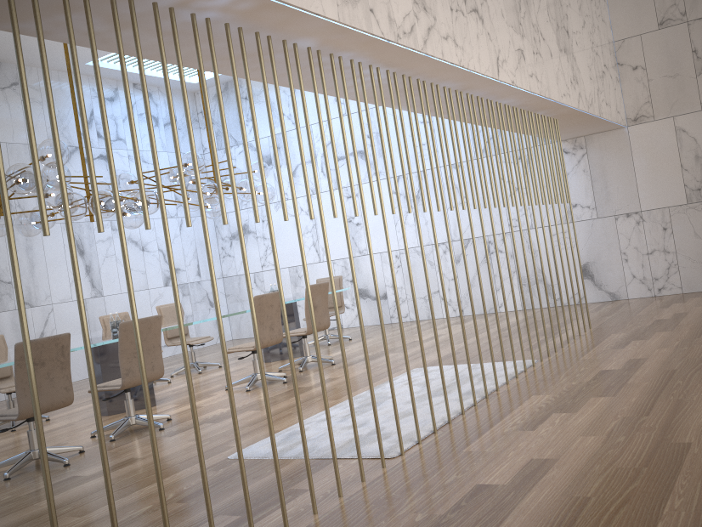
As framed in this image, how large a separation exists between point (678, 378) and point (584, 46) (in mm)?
5131

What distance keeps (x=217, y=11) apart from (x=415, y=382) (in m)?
4.17

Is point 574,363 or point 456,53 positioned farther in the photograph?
point 574,363

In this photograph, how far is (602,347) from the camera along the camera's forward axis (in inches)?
288

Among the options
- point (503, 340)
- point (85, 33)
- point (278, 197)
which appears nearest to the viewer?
point (85, 33)

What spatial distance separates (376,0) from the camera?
4.48 meters

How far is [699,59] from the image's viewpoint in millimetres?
10345

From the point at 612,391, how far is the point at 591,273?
627 cm

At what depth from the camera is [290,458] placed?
4.93m

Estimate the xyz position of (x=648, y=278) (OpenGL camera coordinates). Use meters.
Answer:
(4.32, -0.22, -10.95)

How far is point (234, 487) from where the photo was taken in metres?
4.46

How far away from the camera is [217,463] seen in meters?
5.11

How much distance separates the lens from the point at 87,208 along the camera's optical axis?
7393mm

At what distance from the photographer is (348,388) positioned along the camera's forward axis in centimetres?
416

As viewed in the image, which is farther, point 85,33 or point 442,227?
point 442,227

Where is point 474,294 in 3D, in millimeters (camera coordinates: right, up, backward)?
(2024, -507, -12341)

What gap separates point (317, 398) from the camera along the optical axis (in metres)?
6.99

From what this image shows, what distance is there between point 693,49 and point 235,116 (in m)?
8.12

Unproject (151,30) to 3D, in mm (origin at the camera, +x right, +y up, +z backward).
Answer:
(-992, 1161, -3731)

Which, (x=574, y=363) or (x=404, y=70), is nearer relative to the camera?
(x=404, y=70)

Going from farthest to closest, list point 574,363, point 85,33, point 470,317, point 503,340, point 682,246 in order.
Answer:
point 470,317 > point 682,246 > point 503,340 > point 574,363 > point 85,33

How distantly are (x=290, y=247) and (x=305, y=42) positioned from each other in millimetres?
9904

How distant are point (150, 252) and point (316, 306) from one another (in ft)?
18.0
